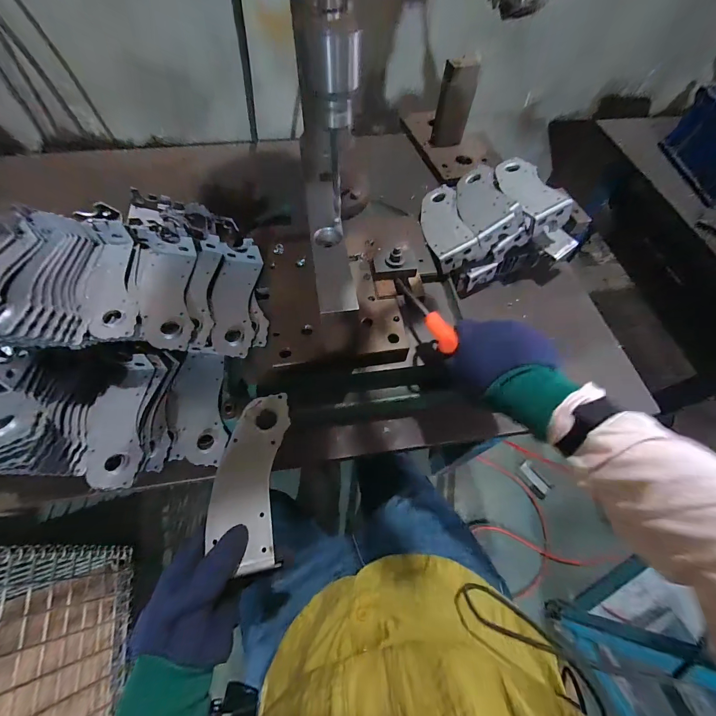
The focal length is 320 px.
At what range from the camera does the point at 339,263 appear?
371 mm

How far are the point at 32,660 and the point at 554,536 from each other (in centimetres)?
129.7

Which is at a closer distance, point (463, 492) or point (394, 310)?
point (394, 310)

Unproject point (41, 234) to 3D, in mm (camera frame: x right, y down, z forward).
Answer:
(-398, -155, 406)

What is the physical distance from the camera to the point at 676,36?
99.9 cm

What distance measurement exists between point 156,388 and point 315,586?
1.187 ft

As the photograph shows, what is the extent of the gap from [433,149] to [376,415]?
682 mm

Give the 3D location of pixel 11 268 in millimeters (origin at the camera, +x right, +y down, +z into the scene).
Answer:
(-394, -102, 368)

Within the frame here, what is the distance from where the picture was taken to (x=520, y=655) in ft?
1.122

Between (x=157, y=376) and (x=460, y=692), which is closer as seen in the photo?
(x=460, y=692)

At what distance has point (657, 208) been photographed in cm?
85.8

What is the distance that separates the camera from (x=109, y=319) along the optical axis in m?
0.393

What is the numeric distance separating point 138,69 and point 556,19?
125.0 centimetres

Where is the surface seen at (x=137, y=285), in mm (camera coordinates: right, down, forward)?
(-298, -97, 437)

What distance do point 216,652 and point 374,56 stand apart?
1.411 metres

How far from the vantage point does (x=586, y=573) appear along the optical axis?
3.107 feet

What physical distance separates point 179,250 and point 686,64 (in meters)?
1.648

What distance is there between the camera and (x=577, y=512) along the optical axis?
994mm

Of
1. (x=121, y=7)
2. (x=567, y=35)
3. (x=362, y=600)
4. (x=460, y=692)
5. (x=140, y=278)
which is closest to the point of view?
(x=460, y=692)

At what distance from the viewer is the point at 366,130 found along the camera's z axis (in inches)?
45.54

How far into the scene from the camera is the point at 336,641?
307 millimetres

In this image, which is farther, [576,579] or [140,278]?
[576,579]

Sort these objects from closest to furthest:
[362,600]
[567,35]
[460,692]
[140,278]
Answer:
[460,692] < [362,600] < [140,278] < [567,35]
